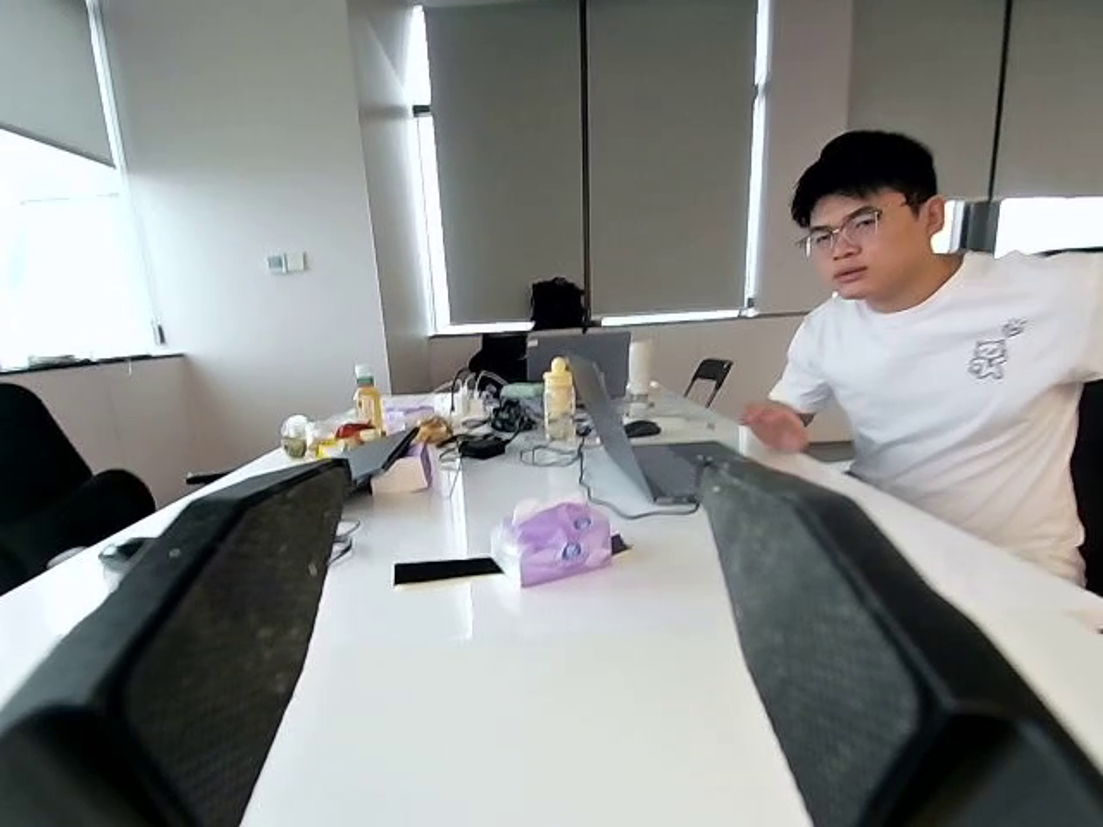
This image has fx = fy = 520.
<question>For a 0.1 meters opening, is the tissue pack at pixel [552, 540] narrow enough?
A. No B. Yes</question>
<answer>B.</answer>
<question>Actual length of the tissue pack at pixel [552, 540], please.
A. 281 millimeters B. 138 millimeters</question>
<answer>B.</answer>
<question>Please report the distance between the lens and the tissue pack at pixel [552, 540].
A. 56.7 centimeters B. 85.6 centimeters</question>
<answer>A.</answer>
